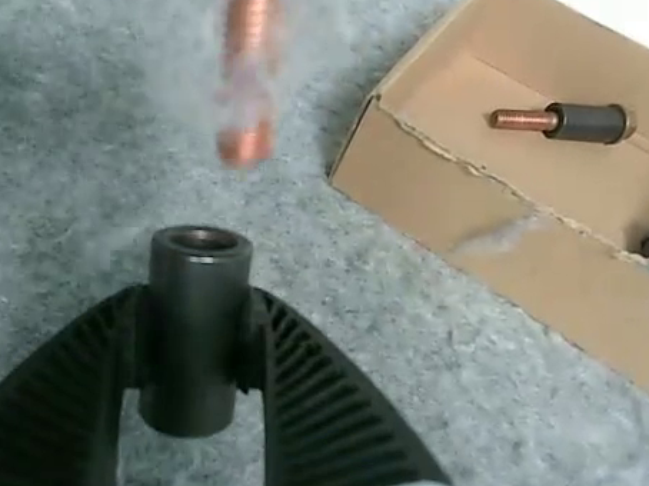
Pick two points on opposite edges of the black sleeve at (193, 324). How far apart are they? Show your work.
Actual span ≈ 3.9 cm
Edges: (190, 438), (197, 226)
Span in the image = sqrt((197 - 190)^2 + (438 - 226)^2) = 212 px
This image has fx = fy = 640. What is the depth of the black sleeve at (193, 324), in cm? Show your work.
Distance from the camera = focal length * actual span / span in the image = 640 * 3.9 / 212 = 11.8 cm
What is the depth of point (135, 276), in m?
0.221
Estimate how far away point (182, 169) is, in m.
0.259
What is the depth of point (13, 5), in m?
0.305
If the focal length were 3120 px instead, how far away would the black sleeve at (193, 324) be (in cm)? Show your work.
Distance from the camera = focal length * actual span / span in the image = 3120 * 3.9 / 212 = 57.4 cm
